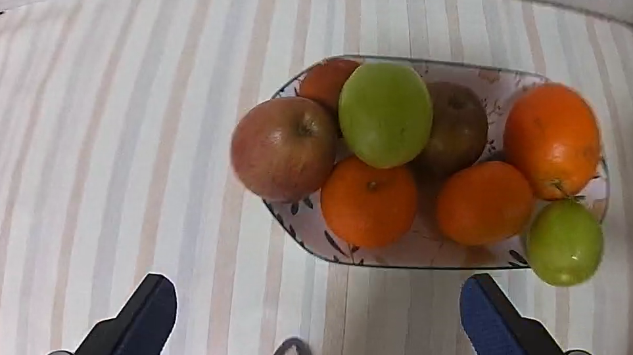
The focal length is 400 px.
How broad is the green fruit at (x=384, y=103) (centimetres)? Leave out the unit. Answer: 5.4
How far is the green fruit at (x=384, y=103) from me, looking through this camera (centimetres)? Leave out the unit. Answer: 21.5
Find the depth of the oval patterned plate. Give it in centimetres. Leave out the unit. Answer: 26.3
